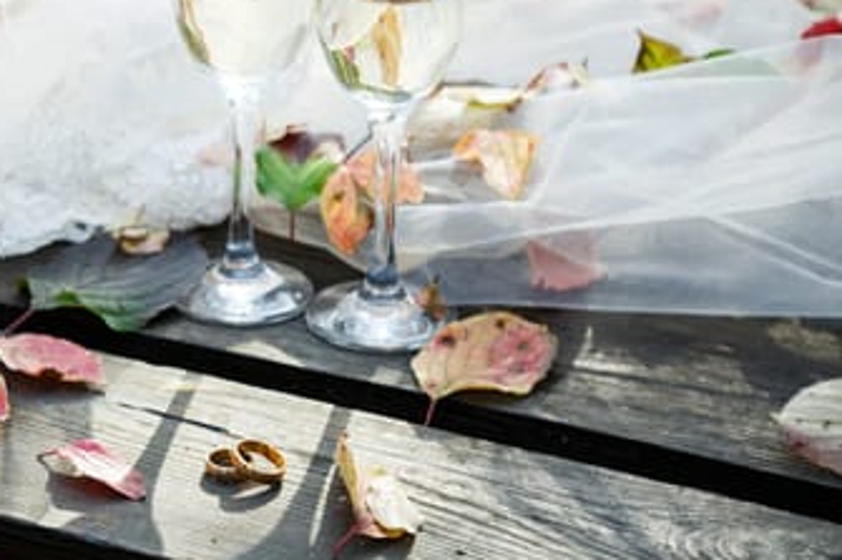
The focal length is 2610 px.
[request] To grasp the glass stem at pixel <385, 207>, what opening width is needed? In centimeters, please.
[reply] 0.9 cm
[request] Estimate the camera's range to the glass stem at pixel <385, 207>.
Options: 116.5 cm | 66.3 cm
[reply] 116.5 cm
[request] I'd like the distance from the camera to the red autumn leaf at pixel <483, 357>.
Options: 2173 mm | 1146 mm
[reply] 1146 mm
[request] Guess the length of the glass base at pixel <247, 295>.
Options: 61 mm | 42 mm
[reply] 61 mm
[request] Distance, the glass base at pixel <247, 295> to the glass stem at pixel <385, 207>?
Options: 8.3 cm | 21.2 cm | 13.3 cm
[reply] 8.3 cm
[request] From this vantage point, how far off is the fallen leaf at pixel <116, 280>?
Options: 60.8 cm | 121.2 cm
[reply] 121.2 cm
